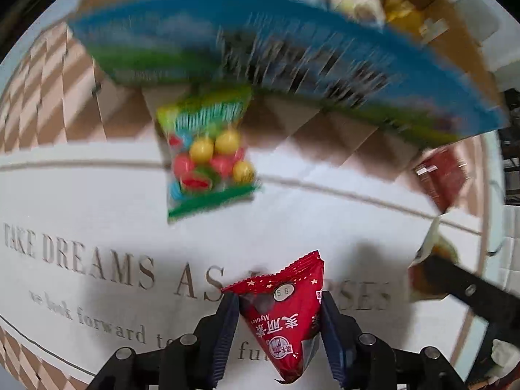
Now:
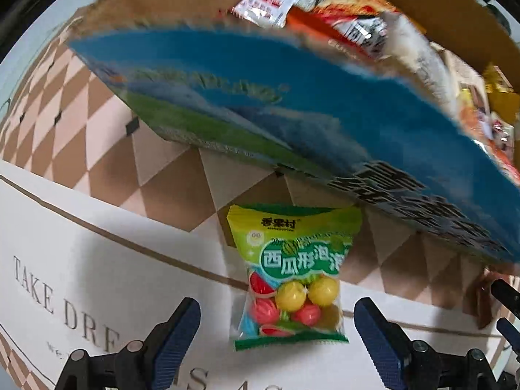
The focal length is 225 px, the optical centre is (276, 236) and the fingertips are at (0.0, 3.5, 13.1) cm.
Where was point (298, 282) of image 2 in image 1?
[204, 136]
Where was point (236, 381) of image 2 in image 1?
[178, 264]
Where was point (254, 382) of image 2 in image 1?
[195, 264]
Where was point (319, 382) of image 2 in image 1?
[254, 257]
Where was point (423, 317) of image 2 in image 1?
[356, 185]
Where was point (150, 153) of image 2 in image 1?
[109, 103]
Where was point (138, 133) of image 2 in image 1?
[101, 92]
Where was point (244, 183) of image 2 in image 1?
[170, 97]
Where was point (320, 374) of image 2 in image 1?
[252, 246]
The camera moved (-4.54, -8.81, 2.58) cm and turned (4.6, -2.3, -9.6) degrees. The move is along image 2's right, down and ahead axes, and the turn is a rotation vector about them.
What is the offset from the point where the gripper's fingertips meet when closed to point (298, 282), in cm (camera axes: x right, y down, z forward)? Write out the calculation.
Same point in image 1: (204, 136)
Lens distortion: too large to triangulate
Depth ≈ 13.1 cm
Right of the camera = (x − centre x) × depth / focal length = (298 − 276) × 13.1 / 225 = 1.3 cm
Down from the camera = (y − centre y) × depth / focal length = (282 − 236) × 13.1 / 225 = 2.7 cm
Offset = (right, down, depth) − fingertips = (1.3, 2.7, 13.1) − (0.0, 3.5, 13.1) = (1.3, -0.8, 0.0) cm
Is that point where the fingertips would close? yes
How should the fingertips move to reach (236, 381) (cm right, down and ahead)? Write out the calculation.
Same point in image 1: (178, 264)
Lens distortion: too large to triangulate
Depth ≈ 13.9 cm
Right of the camera ≈ -3.0 cm
Down from the camera ≈ 10.7 cm
Offset = (right, down, depth) − fingertips = (-3.0, 10.7, 13.9) − (0.0, 3.5, 13.1) = (-3.0, 7.2, 0.8) cm
Is that point where the fingertips would close? no
